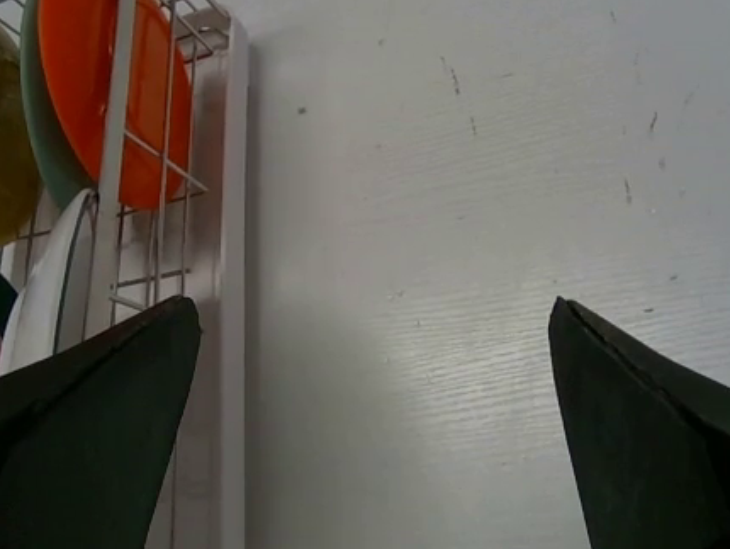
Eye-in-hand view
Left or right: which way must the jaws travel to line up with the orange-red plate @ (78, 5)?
left
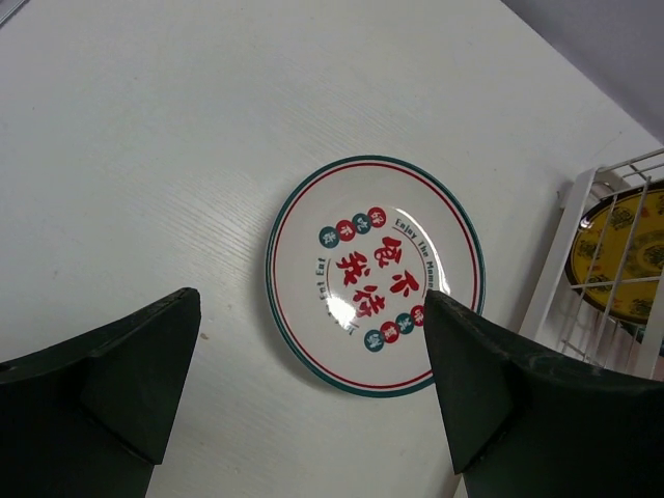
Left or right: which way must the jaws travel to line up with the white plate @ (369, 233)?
right
